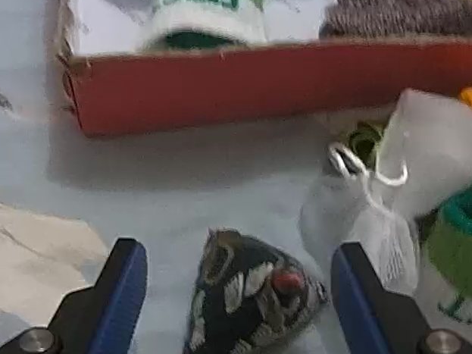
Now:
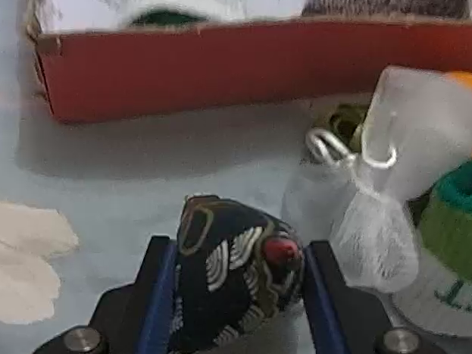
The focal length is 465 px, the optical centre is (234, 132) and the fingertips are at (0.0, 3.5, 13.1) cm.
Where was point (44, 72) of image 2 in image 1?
[73, 90]
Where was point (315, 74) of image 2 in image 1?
[333, 88]
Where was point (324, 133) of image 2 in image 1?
[342, 148]
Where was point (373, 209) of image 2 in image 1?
[379, 224]
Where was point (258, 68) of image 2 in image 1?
[279, 87]
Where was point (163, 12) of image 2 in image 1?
[187, 32]
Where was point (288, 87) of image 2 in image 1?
[308, 102]
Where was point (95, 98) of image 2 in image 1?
[122, 115]
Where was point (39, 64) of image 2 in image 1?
[68, 82]
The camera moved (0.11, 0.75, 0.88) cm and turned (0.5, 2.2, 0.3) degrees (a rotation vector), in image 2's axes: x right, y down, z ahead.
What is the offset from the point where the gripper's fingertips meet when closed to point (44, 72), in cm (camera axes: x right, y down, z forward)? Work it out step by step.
Same point in image 1: (73, 90)
Lens distortion: too large to triangulate
Depth by eye ~ 14.3 cm
Right of the camera ~ -6.3 cm
Down from the camera ~ -2.0 cm
Offset = (right, down, depth) - fingertips = (-6.3, -2.0, 14.3) - (0.0, 3.5, 13.1) = (-6.3, -5.5, 1.2) cm
Between the fingers? no
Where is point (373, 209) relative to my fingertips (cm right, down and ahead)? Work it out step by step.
Same point in image 1: (379, 224)
Lens distortion: too large to triangulate
Depth by eye ~ 13.4 cm
Right of the camera ~ 4.2 cm
Down from the camera ~ 2.3 cm
Offset = (right, down, depth) - fingertips = (4.2, 2.3, 13.4) - (0.0, 3.5, 13.1) = (4.2, -1.2, 0.3) cm
Between the fingers? maybe
